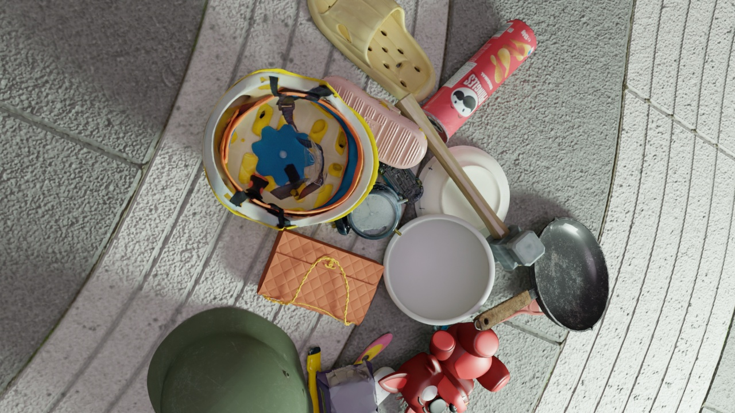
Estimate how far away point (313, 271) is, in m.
0.793
